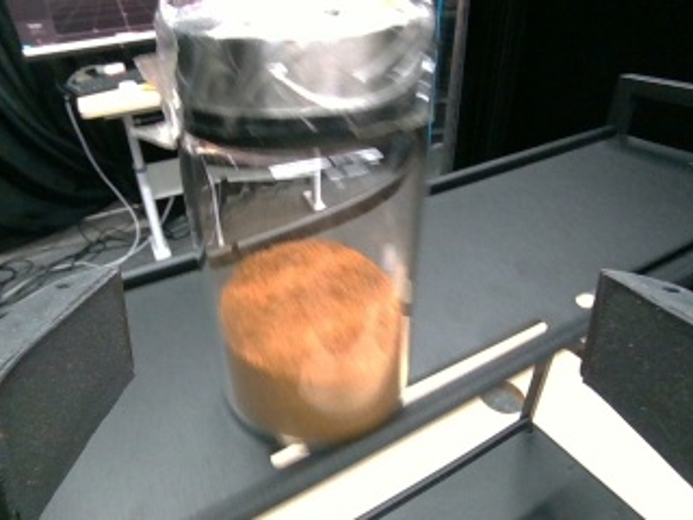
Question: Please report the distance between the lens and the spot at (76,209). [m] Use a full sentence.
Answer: Along the camera's viewing axis, the spot at (76,209) is 1.873 meters out.

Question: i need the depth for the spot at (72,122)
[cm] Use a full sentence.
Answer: The spot at (72,122) lies at roughly 164.7 centimeters from the camera.

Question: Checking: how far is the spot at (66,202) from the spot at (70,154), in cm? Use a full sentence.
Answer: Measured in 3D, the distance from the spot at (66,202) to the spot at (70,154) is 22.0 centimeters.

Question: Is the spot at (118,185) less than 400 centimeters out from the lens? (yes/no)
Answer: yes

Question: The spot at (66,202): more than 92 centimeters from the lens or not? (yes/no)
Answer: yes

